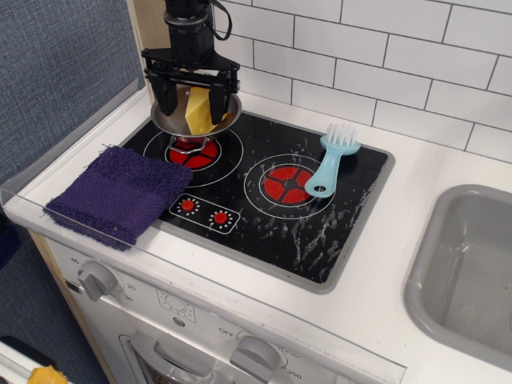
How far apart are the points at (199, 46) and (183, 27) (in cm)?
2.9
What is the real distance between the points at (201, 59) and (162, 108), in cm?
7.6
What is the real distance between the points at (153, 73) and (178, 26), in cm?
6.9
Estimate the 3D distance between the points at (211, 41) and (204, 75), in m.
0.036
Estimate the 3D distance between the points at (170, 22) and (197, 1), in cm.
3.1
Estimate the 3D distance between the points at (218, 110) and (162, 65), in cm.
7.3
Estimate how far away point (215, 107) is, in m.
0.500
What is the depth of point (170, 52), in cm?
49.4
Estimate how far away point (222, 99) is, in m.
0.490
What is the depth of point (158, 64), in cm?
49.8
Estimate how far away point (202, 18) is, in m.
0.449
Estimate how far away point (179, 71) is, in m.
0.502
